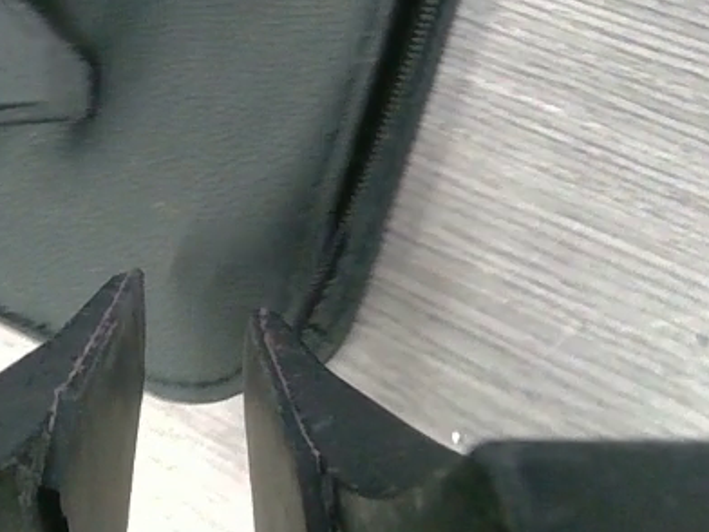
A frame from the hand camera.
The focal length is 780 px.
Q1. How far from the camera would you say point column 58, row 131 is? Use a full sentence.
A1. From the viewpoint of this photo, point column 58, row 131 is 0.17 m away.

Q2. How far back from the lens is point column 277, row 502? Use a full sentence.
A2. The camera's distance to point column 277, row 502 comes out to 0.09 m.

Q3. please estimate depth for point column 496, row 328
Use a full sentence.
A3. From the viewpoint of this photo, point column 496, row 328 is 0.18 m away.

